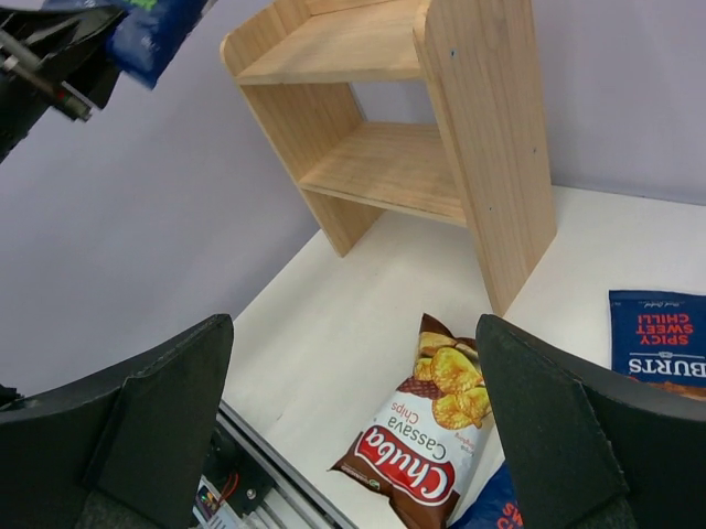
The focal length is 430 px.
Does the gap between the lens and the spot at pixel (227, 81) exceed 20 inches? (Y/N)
Y
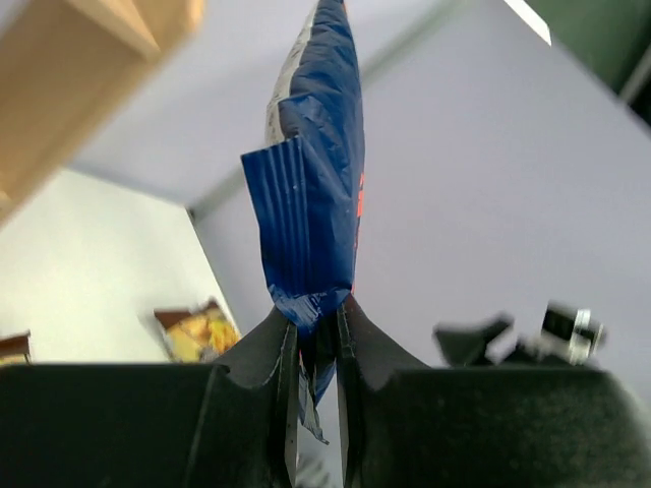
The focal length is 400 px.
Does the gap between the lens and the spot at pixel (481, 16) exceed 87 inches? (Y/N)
N
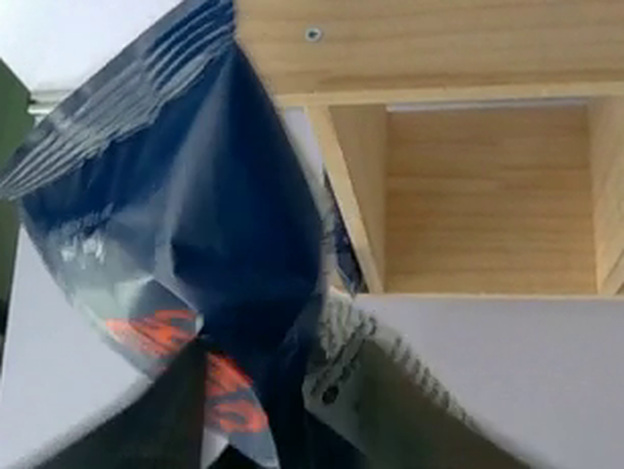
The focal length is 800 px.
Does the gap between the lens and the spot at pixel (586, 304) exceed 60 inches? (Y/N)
N
